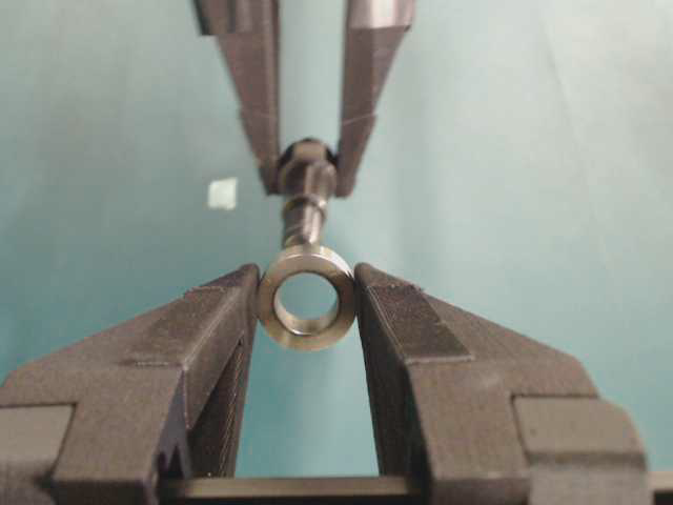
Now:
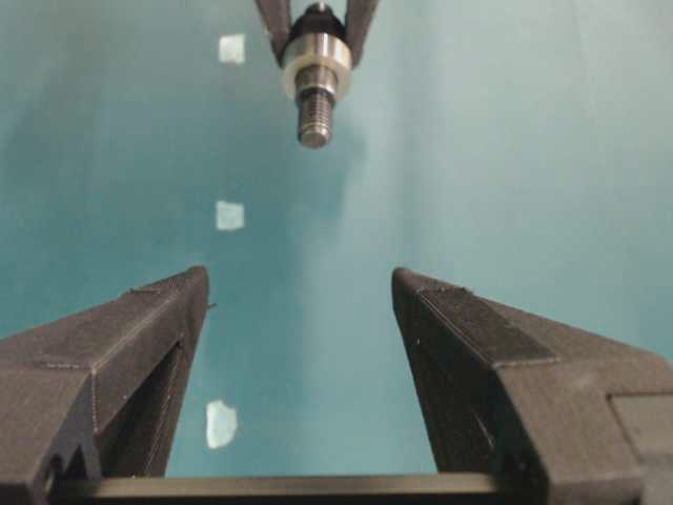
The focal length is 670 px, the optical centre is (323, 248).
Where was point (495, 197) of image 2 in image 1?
hidden
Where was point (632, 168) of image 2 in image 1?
[648, 312]
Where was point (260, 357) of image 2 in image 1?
out of view
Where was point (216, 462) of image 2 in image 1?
out of view
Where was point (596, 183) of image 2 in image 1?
[612, 328]
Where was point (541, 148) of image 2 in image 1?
[549, 290]
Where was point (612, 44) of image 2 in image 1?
[614, 180]
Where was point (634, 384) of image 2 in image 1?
on the gripper
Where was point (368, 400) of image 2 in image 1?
out of view
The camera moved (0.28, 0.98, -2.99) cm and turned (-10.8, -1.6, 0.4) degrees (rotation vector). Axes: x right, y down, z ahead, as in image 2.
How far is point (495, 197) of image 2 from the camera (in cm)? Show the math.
Same point in image 1: hidden, so can't triangulate
Depth ~ 29.6 cm
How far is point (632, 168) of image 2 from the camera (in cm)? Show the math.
Same point in image 1: (648, 312)
Lens distortion: small
Without the rotation = (648, 312) rotated by (10.8, 1.6, -0.4) degrees = (672, 183)
Shift in x = 672 - 632 = 40 px
Pixels from centre = 672 - 323 = 349 px
Depth = (focal length * move right - pixels from centre * move ahead) / shift = (670 * 0.28 - 349 * (-2.99)) / 40 = (187.6 - (-1043.51)) / 40 = 1231.11 / 40 = 30.8 cm
